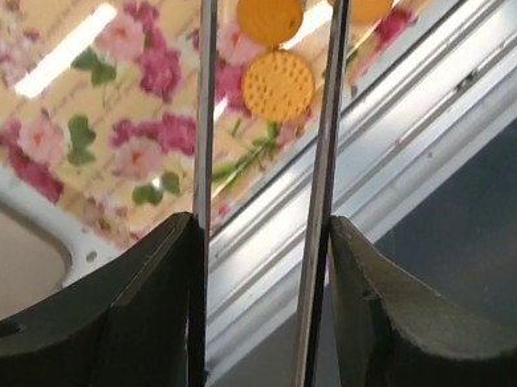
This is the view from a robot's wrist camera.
Right or left: which direction should I push the flowered tray seen at <60, 60> to widen its gap from the photo's centre line?
Left

If this photo were flipped top-to-bottom, on which side would the flowered tray seen at <60, 60> appear, left or right?
Left

